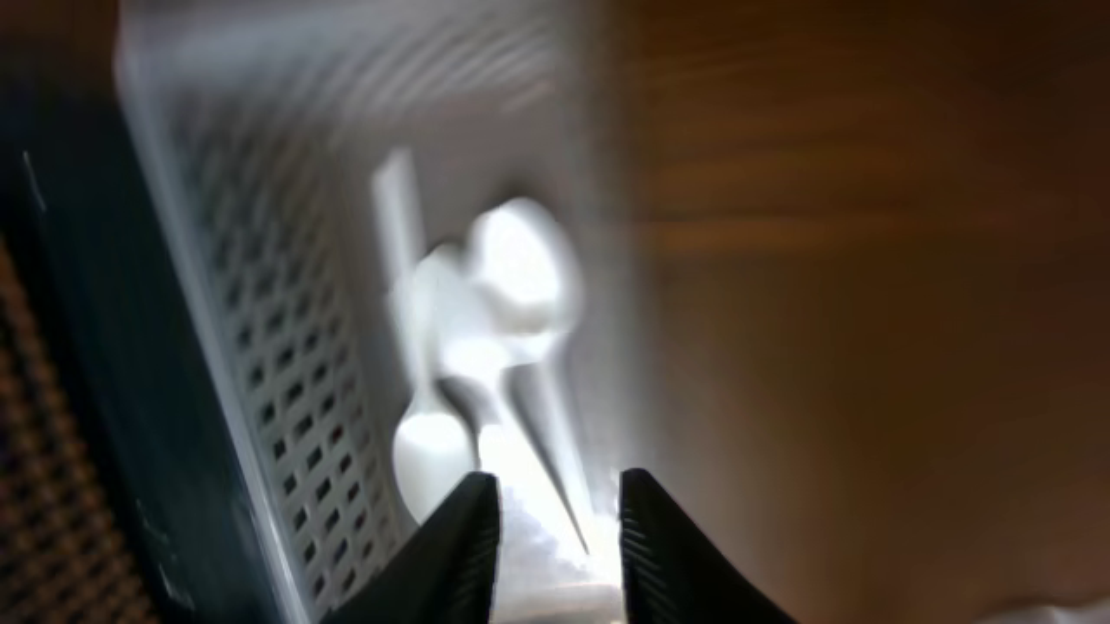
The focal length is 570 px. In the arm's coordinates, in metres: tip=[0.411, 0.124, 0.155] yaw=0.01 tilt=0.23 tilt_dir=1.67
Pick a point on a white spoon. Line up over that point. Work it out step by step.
White spoon: at (526, 276)
Going straight down, the gripper lands at: (559, 315)
Error right in the image ≈ -0.015 m
Error up in the image ≈ 0.018 m
Image right, in the arm's axes = (cos(yaw), sin(yaw)) = (cos(0.01), sin(0.01)) = (1.000, 0.010)
Image up, in the arm's axes = (-sin(yaw), cos(yaw)) = (-0.010, 1.000)
Move = error right × image right + error up × image up = -0.015 × (1.000, 0.010) + 0.018 × (-0.010, 1.000) = (-0.015, 0.018) m
New position = tip + move = (0.411, 0.124) + (-0.015, 0.018) = (0.396, 0.142) m
Length of the move = √((-0.015)² + 0.018²) = 0.023 m
Lined up to begin with (within 0.02 m)? 0.023 ≥ 0.02, so no
